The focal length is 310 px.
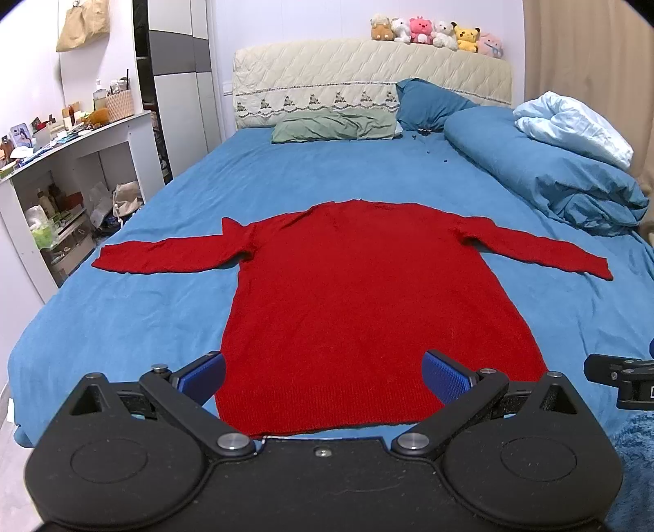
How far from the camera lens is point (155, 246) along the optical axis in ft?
1.974

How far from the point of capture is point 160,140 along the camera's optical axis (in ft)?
3.920

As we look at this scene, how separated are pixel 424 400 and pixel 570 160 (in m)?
0.835

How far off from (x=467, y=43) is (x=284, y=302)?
204.3cm

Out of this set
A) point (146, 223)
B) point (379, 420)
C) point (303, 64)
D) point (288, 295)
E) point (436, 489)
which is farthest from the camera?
point (303, 64)

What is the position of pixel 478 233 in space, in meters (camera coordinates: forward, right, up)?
(0.597, 0.339, 0.113)

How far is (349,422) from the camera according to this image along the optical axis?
30.1cm

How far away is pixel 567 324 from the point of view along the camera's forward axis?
375 millimetres

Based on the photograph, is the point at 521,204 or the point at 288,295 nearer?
the point at 288,295

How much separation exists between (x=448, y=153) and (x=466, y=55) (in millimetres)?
954

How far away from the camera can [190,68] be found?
129.9 cm

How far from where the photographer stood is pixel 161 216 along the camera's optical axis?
73.3 cm

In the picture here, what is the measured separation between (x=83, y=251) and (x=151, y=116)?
68.5cm

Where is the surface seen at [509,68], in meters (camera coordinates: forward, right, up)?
(1.314, 1.201, 1.397)

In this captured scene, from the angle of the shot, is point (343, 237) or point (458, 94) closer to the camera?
point (343, 237)

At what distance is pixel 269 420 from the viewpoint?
1.010 feet

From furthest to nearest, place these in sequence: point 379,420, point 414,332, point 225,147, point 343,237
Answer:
1. point 225,147
2. point 343,237
3. point 414,332
4. point 379,420

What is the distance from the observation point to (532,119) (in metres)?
0.747

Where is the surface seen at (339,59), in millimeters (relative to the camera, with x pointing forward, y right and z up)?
(1470, 95, 1357)

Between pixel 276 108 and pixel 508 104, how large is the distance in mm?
1503

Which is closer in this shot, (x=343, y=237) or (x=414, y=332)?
(x=414, y=332)

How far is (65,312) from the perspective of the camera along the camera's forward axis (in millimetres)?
441

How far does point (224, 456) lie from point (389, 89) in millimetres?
1960
